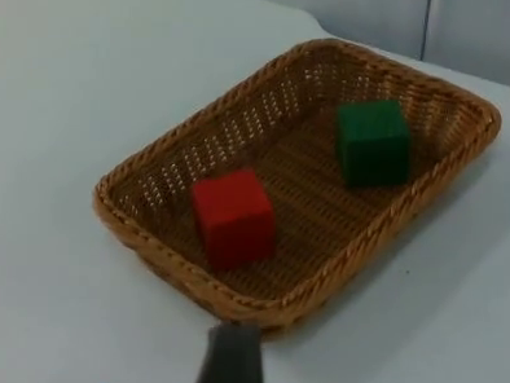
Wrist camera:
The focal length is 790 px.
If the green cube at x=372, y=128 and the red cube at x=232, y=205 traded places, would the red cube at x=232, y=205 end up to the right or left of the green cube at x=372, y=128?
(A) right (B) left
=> (A) right
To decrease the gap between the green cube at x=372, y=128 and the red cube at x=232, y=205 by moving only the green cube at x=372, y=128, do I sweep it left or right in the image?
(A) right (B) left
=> (B) left
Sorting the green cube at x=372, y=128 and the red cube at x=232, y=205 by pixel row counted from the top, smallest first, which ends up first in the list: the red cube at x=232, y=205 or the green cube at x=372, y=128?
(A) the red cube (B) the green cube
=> (B) the green cube
